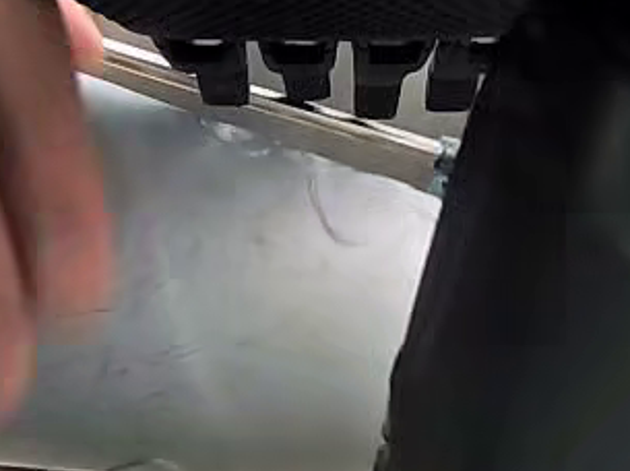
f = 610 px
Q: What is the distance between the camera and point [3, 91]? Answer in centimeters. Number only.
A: 8.5
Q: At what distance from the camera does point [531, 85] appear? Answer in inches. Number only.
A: 2.0
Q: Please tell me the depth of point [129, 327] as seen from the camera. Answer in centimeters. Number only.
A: 10.6
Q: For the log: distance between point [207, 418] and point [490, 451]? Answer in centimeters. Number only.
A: 6.0
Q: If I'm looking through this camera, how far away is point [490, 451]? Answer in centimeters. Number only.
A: 6.1
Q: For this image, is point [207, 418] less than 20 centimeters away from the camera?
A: yes
